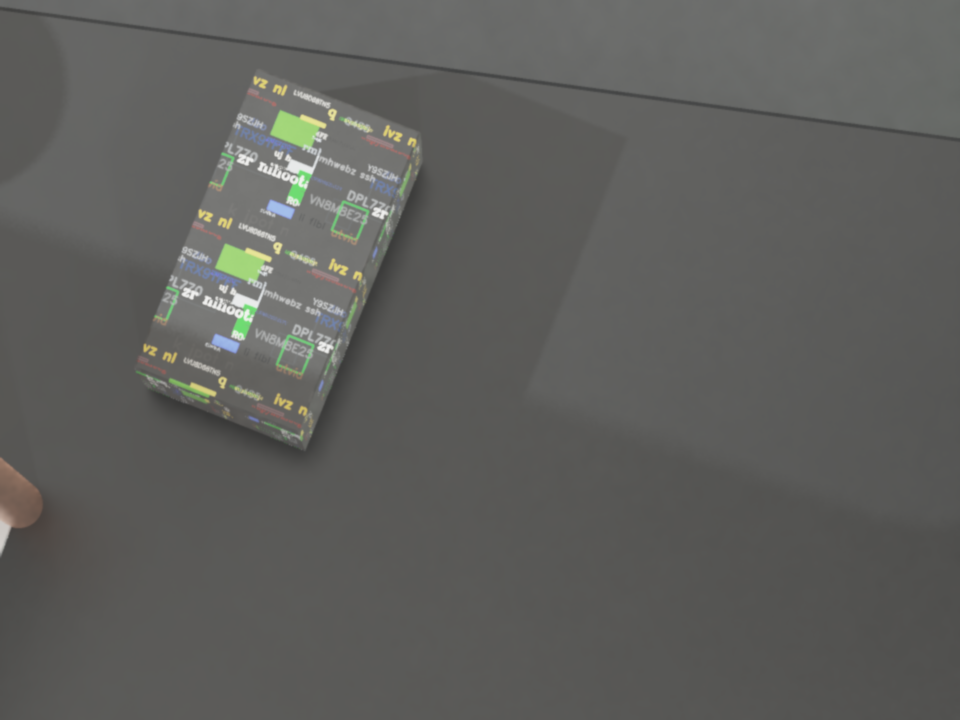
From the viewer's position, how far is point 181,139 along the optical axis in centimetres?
163.5

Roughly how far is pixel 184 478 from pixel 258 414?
0.259ft

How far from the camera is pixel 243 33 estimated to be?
2272 millimetres

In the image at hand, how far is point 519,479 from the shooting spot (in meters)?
1.618

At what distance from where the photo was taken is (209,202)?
1.562m

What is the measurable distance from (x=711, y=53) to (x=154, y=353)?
30.78 inches

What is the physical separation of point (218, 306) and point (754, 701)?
271 mm

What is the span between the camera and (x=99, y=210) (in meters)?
1.631

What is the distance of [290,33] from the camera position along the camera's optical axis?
2272 mm

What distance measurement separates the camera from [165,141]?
5.364 feet

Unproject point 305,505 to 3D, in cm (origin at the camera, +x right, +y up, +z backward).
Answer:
(-7.1, -5.9, -161.7)

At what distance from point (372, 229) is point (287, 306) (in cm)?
4.5

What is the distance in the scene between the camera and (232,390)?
1.553 m

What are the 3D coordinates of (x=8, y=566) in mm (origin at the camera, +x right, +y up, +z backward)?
(-192, -84, -1613)

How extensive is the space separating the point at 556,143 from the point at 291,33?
2.161 ft

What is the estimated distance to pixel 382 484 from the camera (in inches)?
63.70

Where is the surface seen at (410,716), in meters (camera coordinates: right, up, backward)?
(-0.028, -0.144, -1.607)

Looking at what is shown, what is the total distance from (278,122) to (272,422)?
0.119 meters
